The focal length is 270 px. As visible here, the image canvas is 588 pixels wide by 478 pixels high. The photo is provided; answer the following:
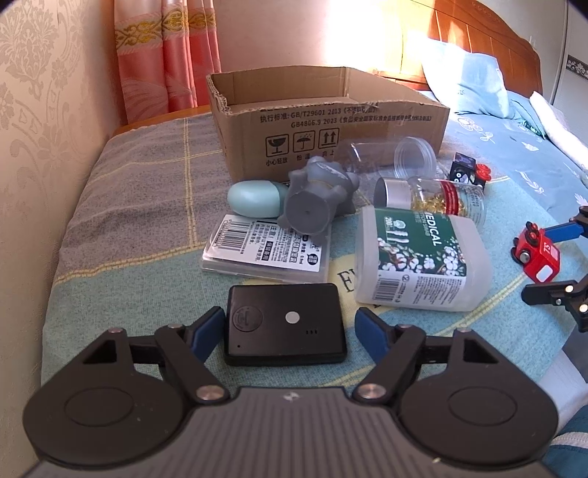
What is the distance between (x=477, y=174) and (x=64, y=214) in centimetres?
46.0

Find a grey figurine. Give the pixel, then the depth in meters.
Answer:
(315, 198), 0.170 meters

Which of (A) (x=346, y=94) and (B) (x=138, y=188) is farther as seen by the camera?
(A) (x=346, y=94)

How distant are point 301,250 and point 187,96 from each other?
496 millimetres

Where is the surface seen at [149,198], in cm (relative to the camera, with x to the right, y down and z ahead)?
(-13.5, -4.5, 23.5)

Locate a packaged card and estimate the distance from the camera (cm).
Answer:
(265,246), 18.7 cm

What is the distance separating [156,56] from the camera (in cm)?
39.2

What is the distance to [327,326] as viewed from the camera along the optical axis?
0.459ft

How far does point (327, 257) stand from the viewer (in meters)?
0.18

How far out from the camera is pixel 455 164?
261 mm

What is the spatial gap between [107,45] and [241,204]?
0.51 meters

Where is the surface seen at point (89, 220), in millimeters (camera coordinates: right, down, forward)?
(-185, -23, 202)

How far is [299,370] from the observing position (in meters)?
0.14

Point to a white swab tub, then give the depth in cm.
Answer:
[419, 257], 13.9 cm

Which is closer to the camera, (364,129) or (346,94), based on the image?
(364,129)

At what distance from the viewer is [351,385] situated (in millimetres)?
130

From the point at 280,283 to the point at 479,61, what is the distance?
1.57 metres

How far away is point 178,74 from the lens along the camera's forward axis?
0.45 metres

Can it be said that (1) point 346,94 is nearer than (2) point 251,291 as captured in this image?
No

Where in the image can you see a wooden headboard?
(488, 40)

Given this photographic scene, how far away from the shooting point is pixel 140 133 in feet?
1.14

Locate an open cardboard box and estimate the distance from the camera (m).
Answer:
(330, 121), 0.218 m
